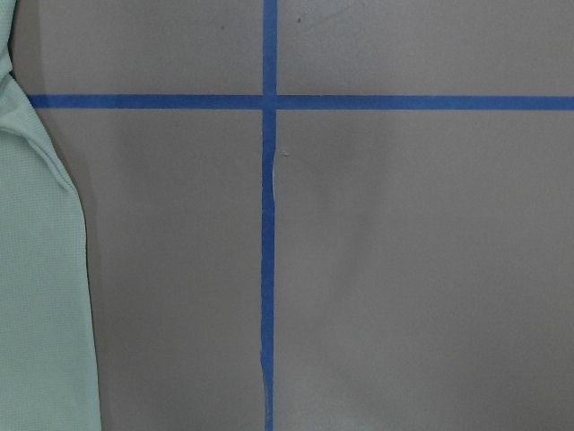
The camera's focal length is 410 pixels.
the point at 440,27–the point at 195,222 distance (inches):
8.9
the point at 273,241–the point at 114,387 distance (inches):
6.5
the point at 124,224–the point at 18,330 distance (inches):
4.4
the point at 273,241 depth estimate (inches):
12.1
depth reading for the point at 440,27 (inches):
11.6
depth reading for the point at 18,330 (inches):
12.1
